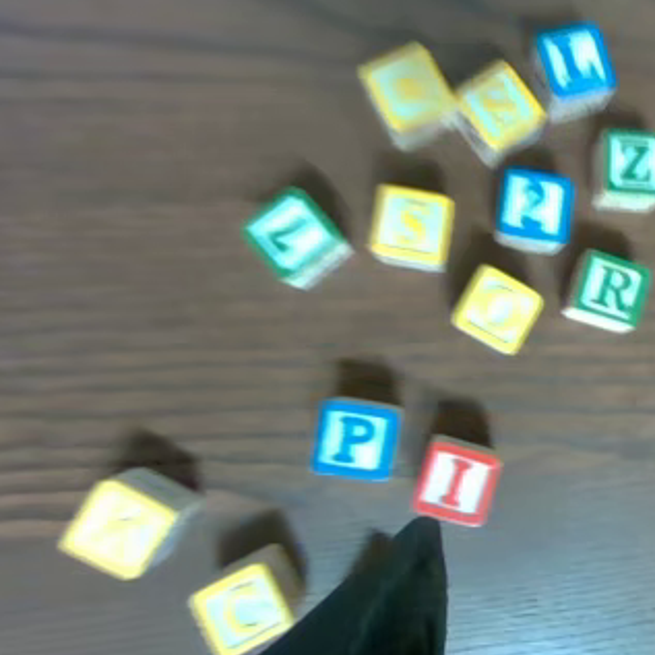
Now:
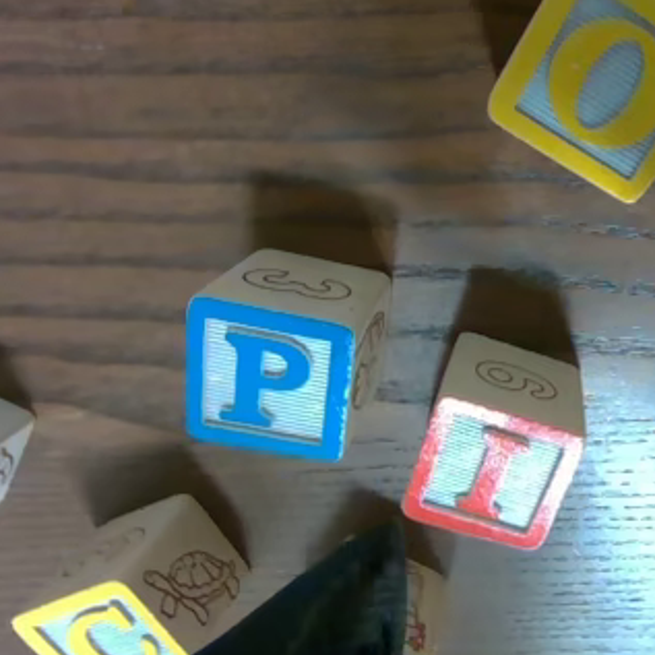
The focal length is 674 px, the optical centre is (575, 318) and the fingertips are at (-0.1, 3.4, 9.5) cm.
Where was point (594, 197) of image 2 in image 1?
[494, 363]
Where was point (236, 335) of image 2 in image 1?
[345, 419]
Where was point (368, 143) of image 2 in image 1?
[395, 346]
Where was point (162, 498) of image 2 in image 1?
[260, 548]
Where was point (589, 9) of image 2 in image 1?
[488, 284]
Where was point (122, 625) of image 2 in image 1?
[254, 597]
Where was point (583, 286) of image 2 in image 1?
[494, 407]
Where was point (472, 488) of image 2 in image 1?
[447, 493]
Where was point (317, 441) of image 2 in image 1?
[376, 470]
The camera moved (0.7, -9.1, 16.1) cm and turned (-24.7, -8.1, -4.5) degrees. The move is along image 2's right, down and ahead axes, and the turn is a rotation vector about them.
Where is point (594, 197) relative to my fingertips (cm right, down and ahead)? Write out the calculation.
Same point in image 1: (494, 363)
Lens distortion: small
Without the rotation = (494, 363) rotated by (24.7, 8.1, 4.5) degrees = (597, 58)
Parallax in y = 58 - 197 = -139 px
Pixels from centre = 58 - 318 = -260 px
Depth = (focal length * move down - pixels from centre * move ahead) / parallax = (674 * (-9.1) - (-260) * 16.1) / (-139) = (-6133.4 - (-4186)) / (-139) = -1947.4 / (-139) = 14.0 cm
Right of the camera = (x - centre x) * depth / focal length = (594 - 575) * 14.0 / 674 = 0.4 cm
Down from the camera = (y - centre y) * depth / focal length = (197 - 318) * 14.0 / 674 = -2.5 cm
Offset = (right, down, depth) - fingertips = (0.4, -2.5, 14.0) - (-0.1, 3.4, 9.5) = (0.5, -5.9, 4.5) cm
Between the fingers? no
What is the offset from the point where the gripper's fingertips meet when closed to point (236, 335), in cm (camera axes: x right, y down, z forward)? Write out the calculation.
Same point in image 1: (345, 419)
Lens distortion: small
Without the rotation = (345, 419) rotated by (24.7, 8.1, 4.5) degrees = (447, 109)
Parallax in y = 109 - 335 = -226 px
Pixels from centre = 109 - 318 = -209 px
Depth = (focal length * move down - pixels from centre * move ahead) / parallax = (674 * (-9.1) - (-209) * 16.1) / (-226) = (-6133.4 - (-3364.9)) / (-226) = -2768.5 / (-226) = 12.2 cm
Right of the camera = (x - centre x) * depth / focal length = (236 - 575) * 12.2 / 674 = -6.1 cm
Down from the camera = (y - centre y) * depth / focal length = (335 - 318) * 12.2 / 674 = 0.3 cm
Offset = (right, down, depth) - fingertips = (-6.1, 0.3, 12.2) - (-0.1, 3.4, 9.5) = (-6.0, -3.1, 2.7) cm
Between the fingers? no
